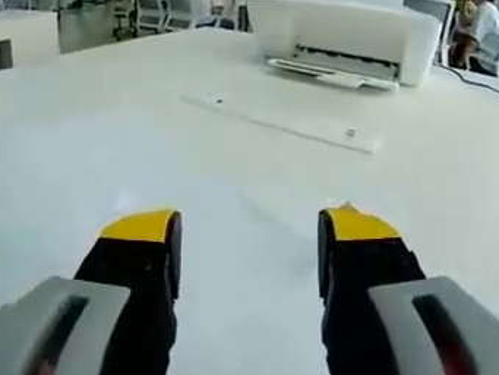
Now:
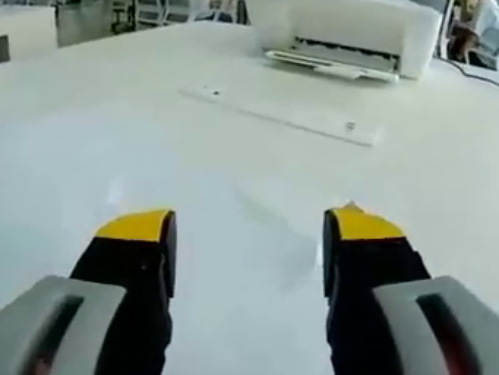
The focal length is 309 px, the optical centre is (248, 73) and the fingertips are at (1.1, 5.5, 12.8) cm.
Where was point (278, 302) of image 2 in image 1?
[277, 304]
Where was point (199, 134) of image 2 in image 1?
[203, 140]
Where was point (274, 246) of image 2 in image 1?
[276, 249]
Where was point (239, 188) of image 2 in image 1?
[243, 195]
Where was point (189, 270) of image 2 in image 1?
[193, 272]
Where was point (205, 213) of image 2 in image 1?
[210, 217]
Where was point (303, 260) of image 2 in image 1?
[305, 262]
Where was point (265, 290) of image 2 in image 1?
[266, 293]
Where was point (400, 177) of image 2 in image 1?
[398, 183]
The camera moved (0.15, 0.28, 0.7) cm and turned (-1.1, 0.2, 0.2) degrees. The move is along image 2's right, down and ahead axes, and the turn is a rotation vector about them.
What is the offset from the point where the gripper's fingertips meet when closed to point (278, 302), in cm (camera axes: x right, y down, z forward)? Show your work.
In image 1: (277, 304)
Lens distortion: too large to triangulate
Depth by eye ≈ 13.9 cm
Right of the camera ≈ 1.7 cm
Down from the camera ≈ 13.0 cm
From the fingertips = (right, down, depth) - fingertips = (1.7, 13.0, 13.9) - (1.1, 5.5, 12.8) = (0.6, 7.5, 1.1) cm
Between the fingers? no
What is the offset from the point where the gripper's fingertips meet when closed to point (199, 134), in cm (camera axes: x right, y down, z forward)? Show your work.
In image 1: (203, 140)
Lens distortion: small
Without the rotation = (203, 140) rotated by (1.1, -0.2, -0.2) degrees = (202, 134)
Parallax in x = 202 - 199 = 3 px, too small to triangulate
Depth by eye ≈ 32.9 cm
Right of the camera = (x - centre x) · depth / focal length = (199 - 248) · 32.9 / 309 = -5.2 cm
Down from the camera = (y - centre y) · depth / focal length = (134 - 73) · 32.9 / 309 = 6.5 cm
From the fingertips = (right, down, depth) - fingertips = (-5.2, 6.5, 32.9) - (1.1, 5.5, 12.8) = (-6.3, 1.0, 20.1) cm
Between the fingers? no
